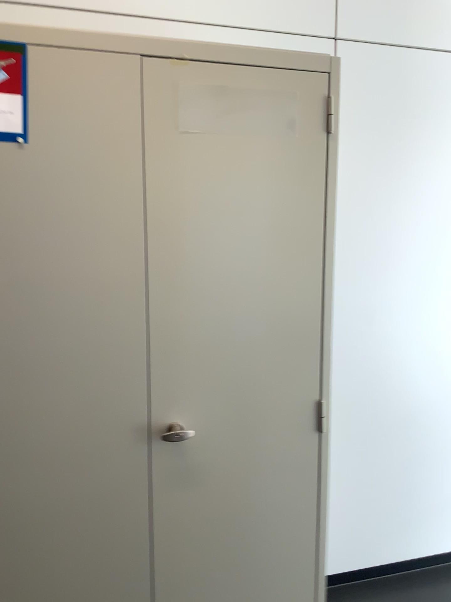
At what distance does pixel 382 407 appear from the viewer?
204 centimetres

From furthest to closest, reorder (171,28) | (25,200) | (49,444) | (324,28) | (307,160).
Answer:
(324,28) > (171,28) > (307,160) > (49,444) > (25,200)

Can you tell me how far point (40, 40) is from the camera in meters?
1.09

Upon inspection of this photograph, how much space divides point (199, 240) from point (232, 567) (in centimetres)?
89

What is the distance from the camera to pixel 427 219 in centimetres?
198

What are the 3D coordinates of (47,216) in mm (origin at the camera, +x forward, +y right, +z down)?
(1134, -406, -187)

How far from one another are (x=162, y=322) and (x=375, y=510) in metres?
1.43

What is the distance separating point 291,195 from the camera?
1.28 meters

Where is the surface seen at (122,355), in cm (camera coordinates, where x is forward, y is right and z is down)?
(122, -25, 14)

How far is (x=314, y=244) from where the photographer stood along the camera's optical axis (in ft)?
4.32

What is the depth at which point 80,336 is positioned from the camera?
119 centimetres

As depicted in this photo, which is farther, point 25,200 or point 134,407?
point 134,407

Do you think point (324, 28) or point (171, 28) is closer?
point (171, 28)

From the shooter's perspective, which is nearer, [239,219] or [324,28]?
[239,219]

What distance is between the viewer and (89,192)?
3.78 feet

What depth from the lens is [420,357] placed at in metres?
2.06

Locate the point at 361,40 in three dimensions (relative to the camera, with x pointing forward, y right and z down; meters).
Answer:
(1.81, 0.49, -0.94)

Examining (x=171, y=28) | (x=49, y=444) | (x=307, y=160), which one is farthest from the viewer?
(x=171, y=28)

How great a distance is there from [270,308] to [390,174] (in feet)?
3.07

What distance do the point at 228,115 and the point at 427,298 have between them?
1.23 meters

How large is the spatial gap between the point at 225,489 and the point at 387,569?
4.08ft

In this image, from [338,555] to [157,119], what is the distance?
6.04 ft

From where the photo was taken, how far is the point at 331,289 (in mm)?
1386
